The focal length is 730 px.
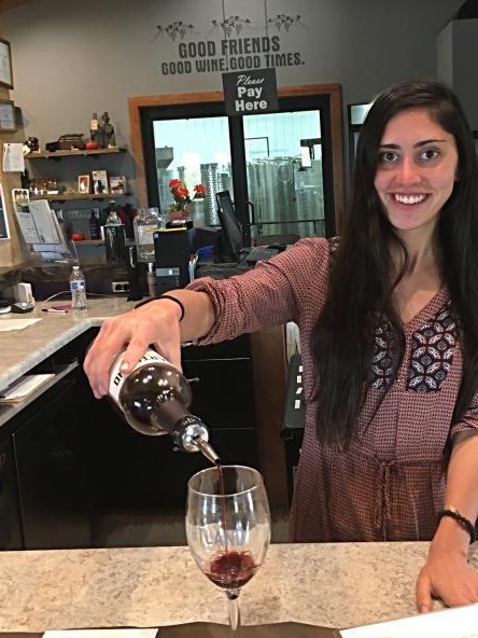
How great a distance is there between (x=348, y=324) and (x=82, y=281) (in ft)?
7.53

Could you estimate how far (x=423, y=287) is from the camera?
1.48m

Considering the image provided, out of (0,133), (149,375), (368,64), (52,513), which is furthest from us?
(368,64)

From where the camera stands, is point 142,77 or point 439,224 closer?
point 439,224

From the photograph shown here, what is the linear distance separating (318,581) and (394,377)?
0.50 metres

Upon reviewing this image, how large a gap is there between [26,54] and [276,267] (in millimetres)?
6423

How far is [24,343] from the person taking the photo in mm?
2762

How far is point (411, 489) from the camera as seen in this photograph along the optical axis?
144 centimetres

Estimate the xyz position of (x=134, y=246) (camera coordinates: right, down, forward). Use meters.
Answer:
(-0.54, -0.37, 3.75)

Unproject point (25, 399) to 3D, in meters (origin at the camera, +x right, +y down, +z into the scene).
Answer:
(-0.73, 0.27, 2.51)

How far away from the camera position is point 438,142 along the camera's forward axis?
4.45ft

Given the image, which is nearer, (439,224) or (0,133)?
(439,224)

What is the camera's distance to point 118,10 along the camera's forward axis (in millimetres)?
6905

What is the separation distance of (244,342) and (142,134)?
4.38m

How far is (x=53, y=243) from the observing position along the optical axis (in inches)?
148

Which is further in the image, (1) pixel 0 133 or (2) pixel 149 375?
(1) pixel 0 133

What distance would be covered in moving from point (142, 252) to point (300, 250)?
2228 millimetres

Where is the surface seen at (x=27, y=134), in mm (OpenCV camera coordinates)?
(-2079, -1817, 7196)

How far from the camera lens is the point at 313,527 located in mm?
1584

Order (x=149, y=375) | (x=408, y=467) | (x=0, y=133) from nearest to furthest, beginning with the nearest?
(x=149, y=375) → (x=408, y=467) → (x=0, y=133)

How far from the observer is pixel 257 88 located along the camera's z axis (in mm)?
4921

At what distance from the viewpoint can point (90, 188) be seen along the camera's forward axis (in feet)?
22.9

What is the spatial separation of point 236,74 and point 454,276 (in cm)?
383
